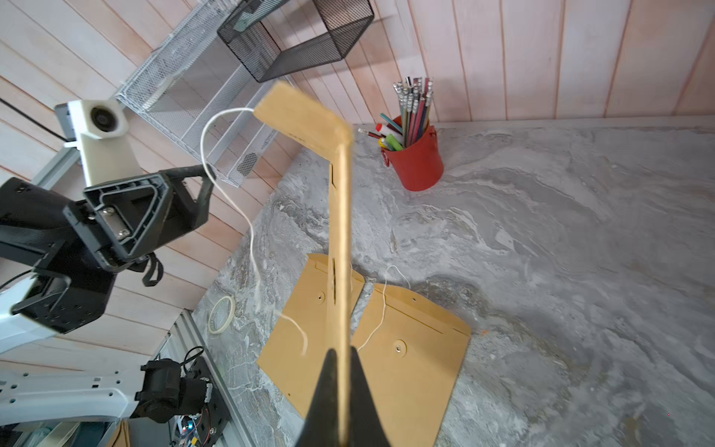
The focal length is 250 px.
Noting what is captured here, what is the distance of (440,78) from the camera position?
0.542 m

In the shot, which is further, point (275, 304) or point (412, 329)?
point (275, 304)

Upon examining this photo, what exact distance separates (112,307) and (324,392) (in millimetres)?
860

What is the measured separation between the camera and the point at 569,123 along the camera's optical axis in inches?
16.84

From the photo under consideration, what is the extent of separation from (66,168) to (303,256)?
530mm

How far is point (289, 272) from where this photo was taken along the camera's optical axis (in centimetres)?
63.0

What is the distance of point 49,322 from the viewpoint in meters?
0.267

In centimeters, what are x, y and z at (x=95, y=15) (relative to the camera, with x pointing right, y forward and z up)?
(-52.9, 53.4, 41.1)

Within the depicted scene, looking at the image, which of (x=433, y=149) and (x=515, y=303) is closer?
(x=515, y=303)

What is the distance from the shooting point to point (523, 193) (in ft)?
1.355

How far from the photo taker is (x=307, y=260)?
616 millimetres

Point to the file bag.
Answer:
(339,231)

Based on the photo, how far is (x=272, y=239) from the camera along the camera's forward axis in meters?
0.742

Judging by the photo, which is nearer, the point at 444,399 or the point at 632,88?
the point at 444,399

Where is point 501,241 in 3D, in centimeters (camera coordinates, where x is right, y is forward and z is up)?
(25.1, 39.6, -3.2)

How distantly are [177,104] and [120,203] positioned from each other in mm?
514

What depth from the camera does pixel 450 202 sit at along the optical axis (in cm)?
47.9

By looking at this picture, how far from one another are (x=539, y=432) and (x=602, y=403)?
6.9cm
